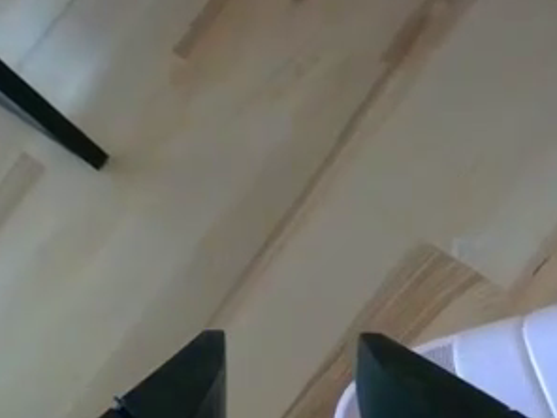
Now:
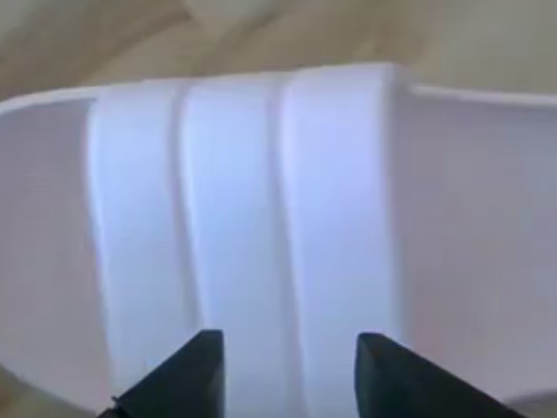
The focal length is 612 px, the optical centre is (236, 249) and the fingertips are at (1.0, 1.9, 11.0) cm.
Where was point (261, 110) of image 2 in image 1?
out of view
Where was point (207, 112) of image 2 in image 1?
[546, 333]
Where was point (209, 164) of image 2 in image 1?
out of view
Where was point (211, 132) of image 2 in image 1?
[555, 346]
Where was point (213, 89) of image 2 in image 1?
[544, 316]
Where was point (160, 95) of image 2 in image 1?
[504, 330]
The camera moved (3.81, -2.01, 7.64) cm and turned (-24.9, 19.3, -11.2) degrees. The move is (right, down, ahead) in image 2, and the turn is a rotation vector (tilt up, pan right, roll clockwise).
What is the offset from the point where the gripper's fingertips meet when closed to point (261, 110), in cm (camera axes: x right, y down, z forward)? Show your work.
Same point in image 1: out of view, so can't triangulate
Depth by eye ~ 13.5 cm
Right of the camera = (x - centre x) * depth / focal length = (261 - 236) * 13.5 / 612 = 0.6 cm
Down from the camera = (y - centre y) * depth / focal length = (110 - 249) * 13.5 / 612 = -3.1 cm
From the fingertips = (right, down, depth) - fingertips = (0.6, -3.1, 13.5) - (1.0, 1.9, 11.0) = (-0.4, -5.0, 2.5) cm
Between the fingers? no
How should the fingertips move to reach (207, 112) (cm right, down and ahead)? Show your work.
Same point in image 1: (546, 333)
Lens distortion: small
Without the rotation = (546, 333) rotated by (24.9, -19.3, 11.2) degrees = (325, 101)
Shift in x = 325 - 207 = 118 px
Pixels from centre = 325 - 236 = 89 px
Depth = (focal length * move right - pixels from centre * move ahead) / shift = (612 * 3.81 - 89 * 7.64) / 118 = (2331.72 - 679.96) / 118 = 1651.76 / 118 = 14.0 cm
Right of the camera = (x - centre x) * depth / focal length = (207 - 236) * 14.0 / 612 = -0.7 cm
Down from the camera = (y - centre y) * depth / focal length = (112 - 249) * 14.0 / 612 = -3.1 cm
From the fingertips = (right, down, depth) - fingertips = (-0.7, -3.1, 14.0) - (1.0, 1.9, 11.0) = (-1.7, -5.0, 3.0) cm
Between the fingers? no
